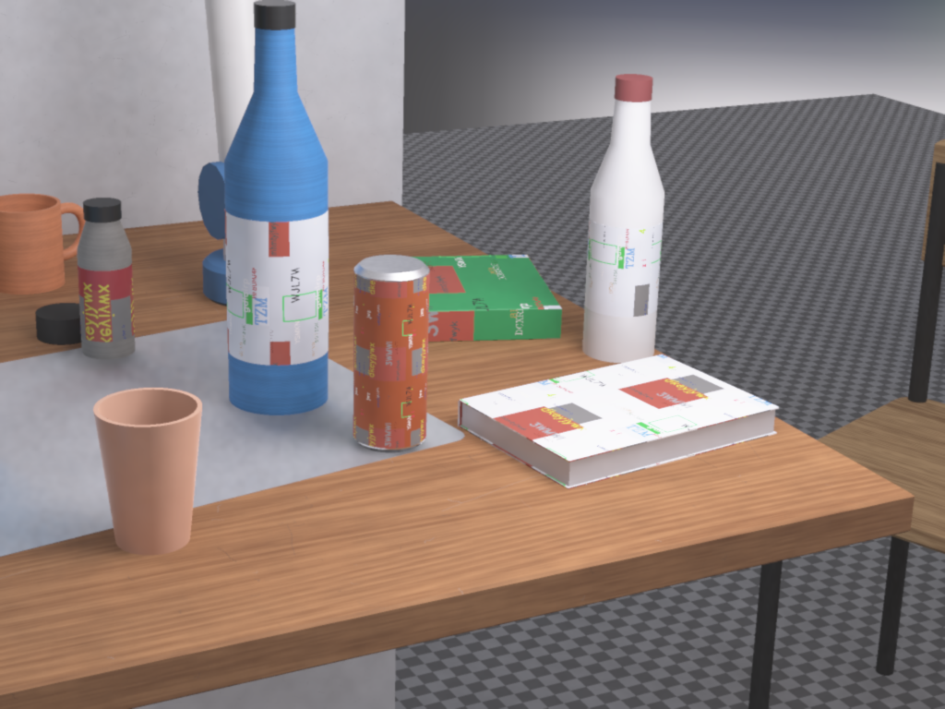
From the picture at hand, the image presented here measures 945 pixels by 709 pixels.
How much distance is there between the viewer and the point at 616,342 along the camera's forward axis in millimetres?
1443

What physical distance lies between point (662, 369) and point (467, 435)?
17.9cm

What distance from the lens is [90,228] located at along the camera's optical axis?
139.4cm

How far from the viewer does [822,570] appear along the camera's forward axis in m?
3.107

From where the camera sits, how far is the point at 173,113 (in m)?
1.773

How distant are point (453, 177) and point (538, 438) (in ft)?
14.867

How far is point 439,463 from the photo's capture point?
4.071 feet

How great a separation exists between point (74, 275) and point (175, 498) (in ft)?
1.976

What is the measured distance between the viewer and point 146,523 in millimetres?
1083

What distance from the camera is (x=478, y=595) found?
1.066 metres

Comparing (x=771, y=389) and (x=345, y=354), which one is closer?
(x=345, y=354)

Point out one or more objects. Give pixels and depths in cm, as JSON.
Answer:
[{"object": "bottle", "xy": [625, 234], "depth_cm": 141.1}, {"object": "cap", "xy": [58, 324], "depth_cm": 144.6}]

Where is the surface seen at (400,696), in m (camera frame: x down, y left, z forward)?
(0.518, 0.108, 2.664)

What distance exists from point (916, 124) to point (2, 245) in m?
5.619

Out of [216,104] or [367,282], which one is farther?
[216,104]

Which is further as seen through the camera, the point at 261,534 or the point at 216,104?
the point at 216,104

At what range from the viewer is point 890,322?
442.8 cm

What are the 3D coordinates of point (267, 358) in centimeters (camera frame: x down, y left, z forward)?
(0.3, 15.2, 130.3)
